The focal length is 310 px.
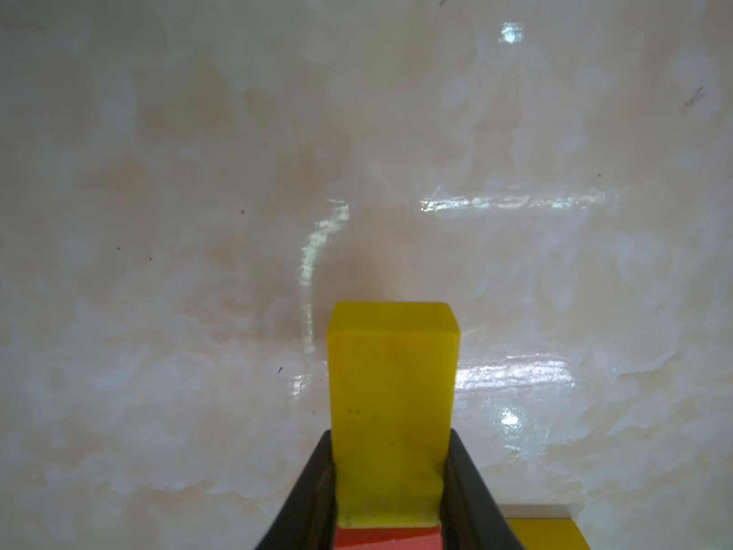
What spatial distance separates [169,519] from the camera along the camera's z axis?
0.505 ft

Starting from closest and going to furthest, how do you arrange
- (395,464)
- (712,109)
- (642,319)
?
(395,464), (712,109), (642,319)

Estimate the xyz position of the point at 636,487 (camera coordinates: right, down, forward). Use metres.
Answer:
(0.135, 0.099, 0.144)

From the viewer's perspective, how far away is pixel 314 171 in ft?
0.377

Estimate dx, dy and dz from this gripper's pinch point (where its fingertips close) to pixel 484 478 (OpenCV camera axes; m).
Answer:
(0.049, 0.042, 0.049)

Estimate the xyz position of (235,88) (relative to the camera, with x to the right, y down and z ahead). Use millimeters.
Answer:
(-45, -61, 110)

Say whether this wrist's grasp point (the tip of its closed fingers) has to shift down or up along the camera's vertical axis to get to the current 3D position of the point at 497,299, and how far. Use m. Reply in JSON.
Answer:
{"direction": "up", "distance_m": 0.040}

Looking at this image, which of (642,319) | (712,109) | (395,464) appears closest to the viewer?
(395,464)

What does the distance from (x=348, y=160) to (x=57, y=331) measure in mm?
132

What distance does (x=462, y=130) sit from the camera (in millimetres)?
108

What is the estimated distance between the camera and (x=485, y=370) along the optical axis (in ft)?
0.427

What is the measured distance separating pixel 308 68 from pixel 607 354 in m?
0.161

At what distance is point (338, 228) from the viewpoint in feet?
0.385

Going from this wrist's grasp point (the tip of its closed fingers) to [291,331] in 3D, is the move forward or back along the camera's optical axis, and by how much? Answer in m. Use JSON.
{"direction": "forward", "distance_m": 0.032}

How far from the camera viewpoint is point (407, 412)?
75 mm

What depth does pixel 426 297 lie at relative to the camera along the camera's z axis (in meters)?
0.125

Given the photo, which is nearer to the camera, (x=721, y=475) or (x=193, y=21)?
(x=193, y=21)

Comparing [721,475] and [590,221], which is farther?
[721,475]

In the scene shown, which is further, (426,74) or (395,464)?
(426,74)

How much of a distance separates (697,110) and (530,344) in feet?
0.330

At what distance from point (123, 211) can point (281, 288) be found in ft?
0.204

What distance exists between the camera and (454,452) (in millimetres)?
80

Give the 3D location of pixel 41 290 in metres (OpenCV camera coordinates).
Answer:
(-0.125, 0.006, 0.128)

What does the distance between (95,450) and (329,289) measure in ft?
0.411

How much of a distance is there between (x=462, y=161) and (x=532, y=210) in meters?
0.033

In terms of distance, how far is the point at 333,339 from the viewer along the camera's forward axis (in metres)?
0.072

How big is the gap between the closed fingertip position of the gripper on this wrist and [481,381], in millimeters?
56
